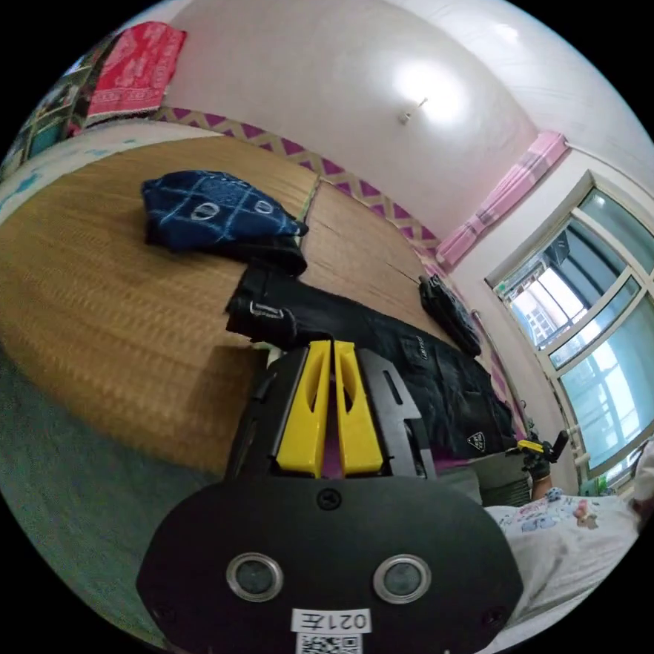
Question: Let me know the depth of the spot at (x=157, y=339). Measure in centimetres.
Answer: ~19.6 cm

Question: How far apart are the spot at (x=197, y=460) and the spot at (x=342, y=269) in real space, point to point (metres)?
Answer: ~0.519 m

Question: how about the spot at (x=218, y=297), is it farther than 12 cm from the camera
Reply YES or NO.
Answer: YES

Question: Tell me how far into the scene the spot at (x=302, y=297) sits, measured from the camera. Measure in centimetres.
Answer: ~38.6 cm

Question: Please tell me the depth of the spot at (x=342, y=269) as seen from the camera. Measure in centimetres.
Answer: ~55.7 cm

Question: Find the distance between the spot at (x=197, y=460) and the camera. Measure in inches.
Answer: ~6.0 in

